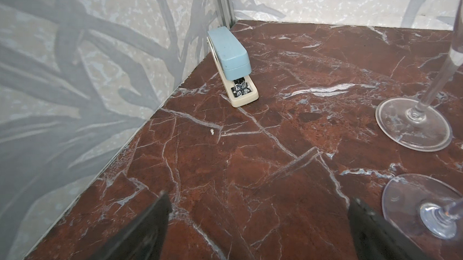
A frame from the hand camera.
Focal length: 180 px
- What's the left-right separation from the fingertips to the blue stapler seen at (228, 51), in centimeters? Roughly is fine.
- Left 3 cm
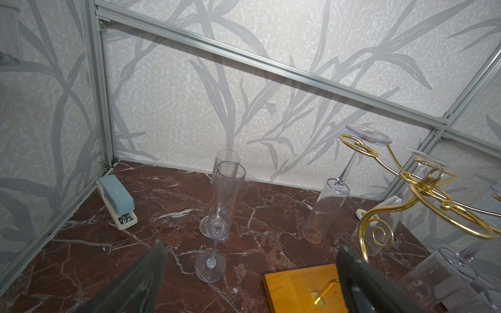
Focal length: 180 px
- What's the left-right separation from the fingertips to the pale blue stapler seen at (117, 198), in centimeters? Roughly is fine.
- Left 29 cm
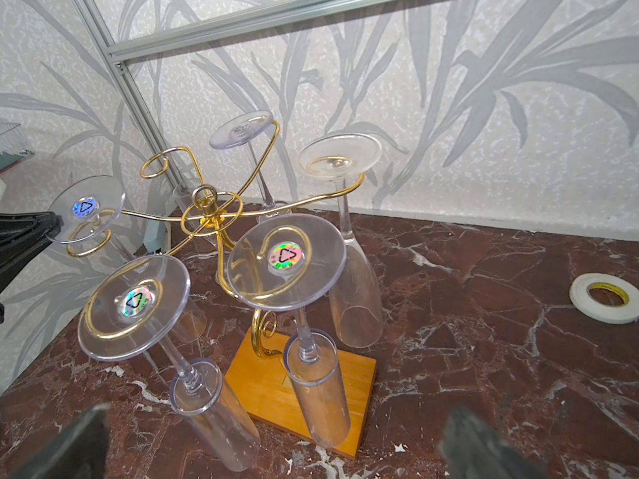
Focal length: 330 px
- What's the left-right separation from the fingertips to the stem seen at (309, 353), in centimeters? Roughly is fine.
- Right 3 cm
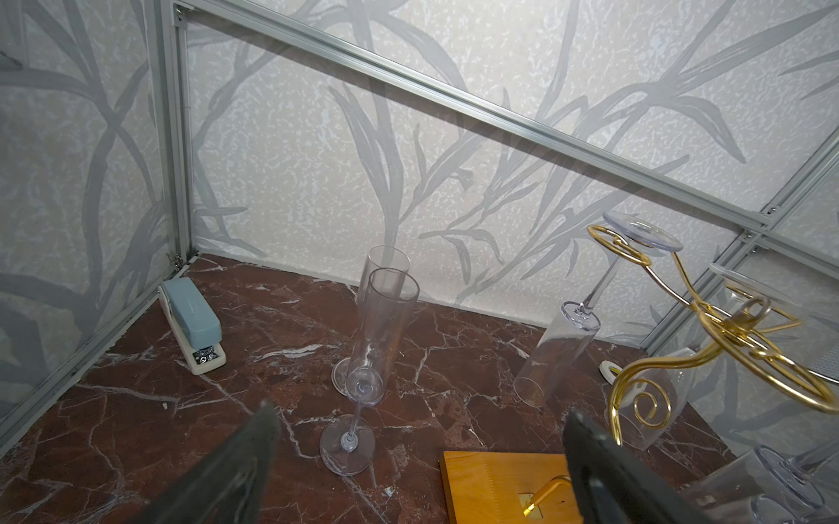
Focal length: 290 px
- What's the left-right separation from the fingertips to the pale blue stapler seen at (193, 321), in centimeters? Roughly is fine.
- Left 28 cm
